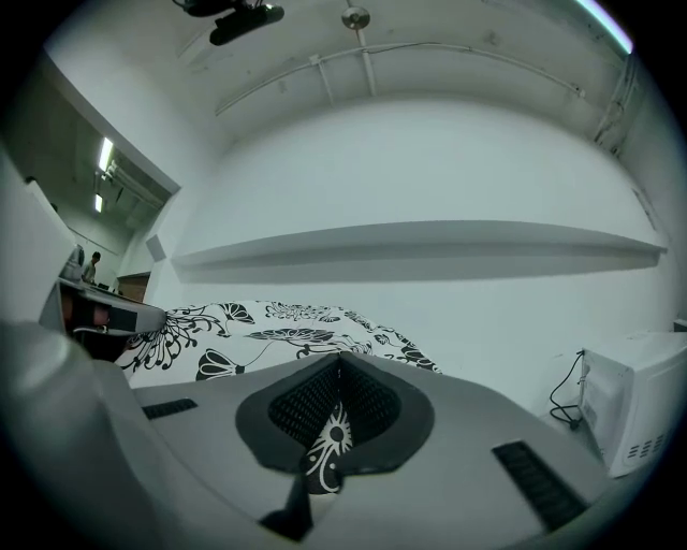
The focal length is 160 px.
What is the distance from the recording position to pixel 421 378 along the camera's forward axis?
0.07 m

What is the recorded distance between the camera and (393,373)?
7.5 cm

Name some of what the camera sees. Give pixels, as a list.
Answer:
- cushion (269, 333)

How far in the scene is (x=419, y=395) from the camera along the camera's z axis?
0.06 meters
